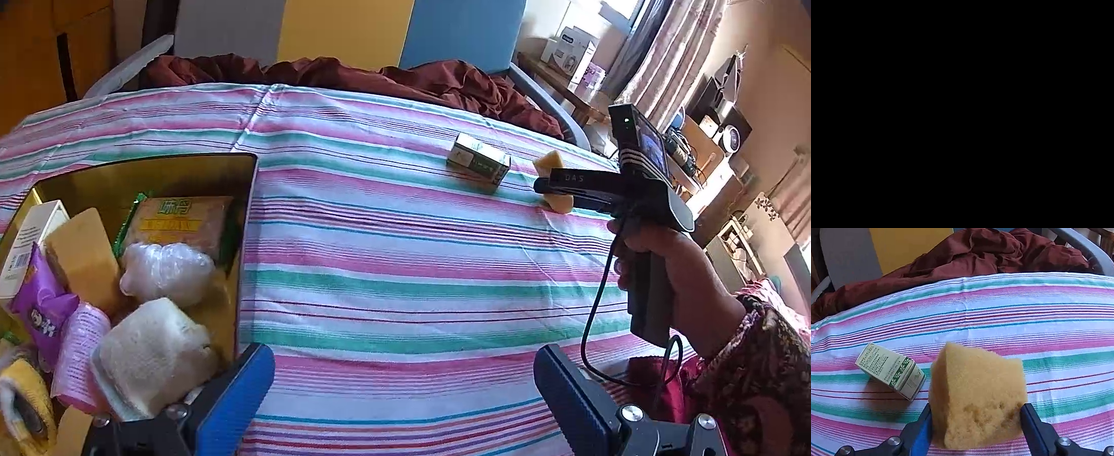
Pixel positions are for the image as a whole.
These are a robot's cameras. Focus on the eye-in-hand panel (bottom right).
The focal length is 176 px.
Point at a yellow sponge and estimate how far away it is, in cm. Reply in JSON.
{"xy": [978, 397], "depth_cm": 9.7}
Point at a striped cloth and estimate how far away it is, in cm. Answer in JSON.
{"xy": [1097, 360], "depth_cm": 15.0}
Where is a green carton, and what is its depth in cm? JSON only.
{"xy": [892, 374], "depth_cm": 13.7}
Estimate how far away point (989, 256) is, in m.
0.36
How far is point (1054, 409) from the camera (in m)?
0.13
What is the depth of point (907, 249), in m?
0.62
